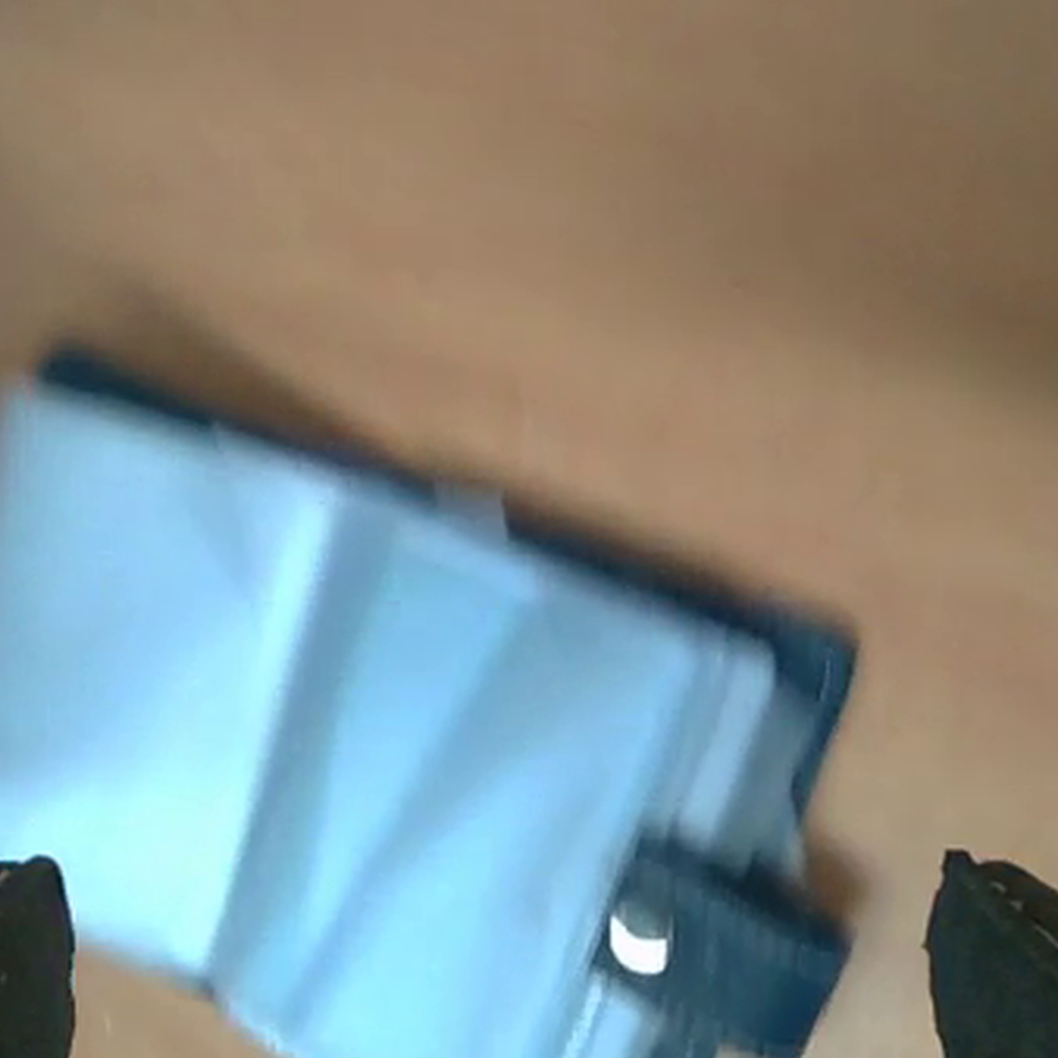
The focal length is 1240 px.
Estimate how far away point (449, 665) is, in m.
0.20
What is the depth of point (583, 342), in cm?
20.3
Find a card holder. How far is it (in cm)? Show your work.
Location: (358, 749)
Edges: (284, 1055), (483, 518)
Span in the image = √((483 − 284)² + (1055 − 518)²) = 573 px
Actual span ≈ 9.8 cm
Distance from the camera = focal length × actual span / span in the image = 1240 × 9.8 / 573 = 21.2 cm
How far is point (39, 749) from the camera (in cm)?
21.3
